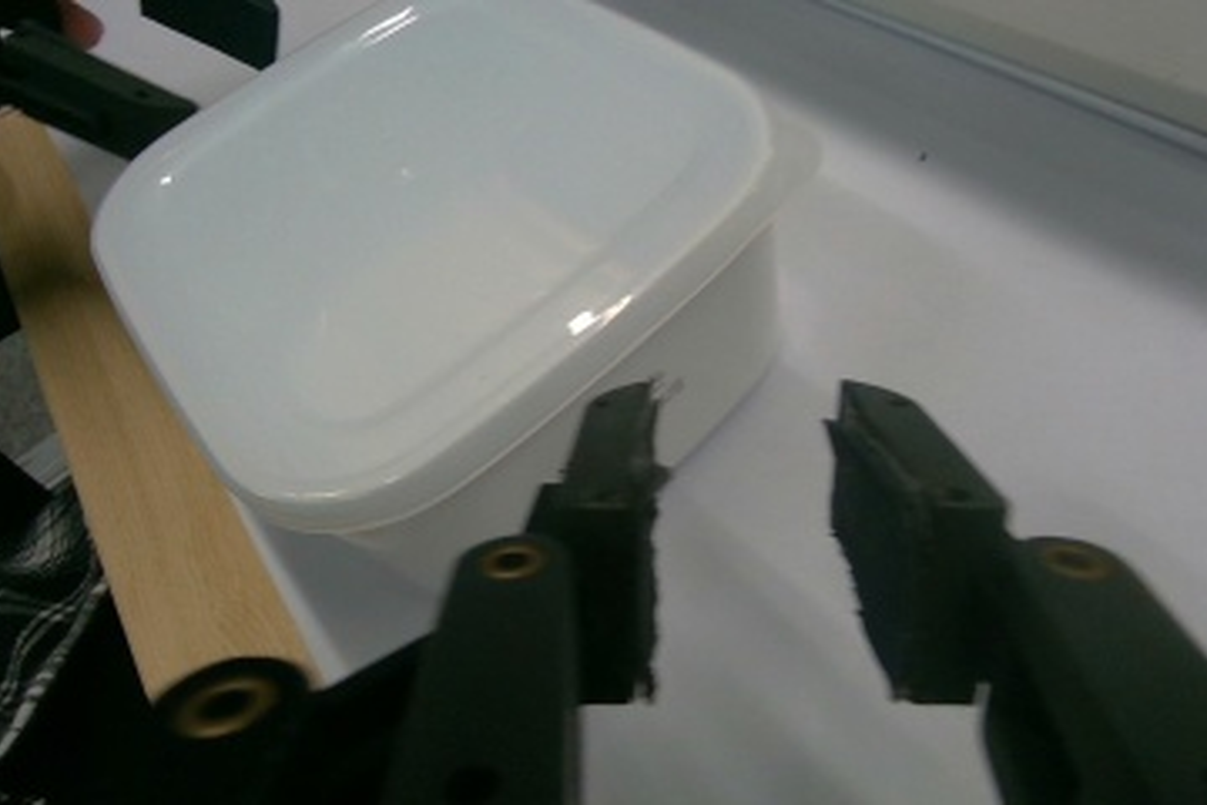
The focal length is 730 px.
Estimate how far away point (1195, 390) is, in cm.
15.5
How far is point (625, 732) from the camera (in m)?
0.142
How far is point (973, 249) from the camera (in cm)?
18.5
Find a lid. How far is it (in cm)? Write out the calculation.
Location: (424, 226)
Edges: (178, 407), (678, 51)
Apparent size = sqrt((678 - 178)**2 + (407 - 51)**2) = 614 px
Physical size ~ 11.3 cm
Depth = focal length * physical size / apparent size = 730 * 11.3 / 614 = 13.4 cm
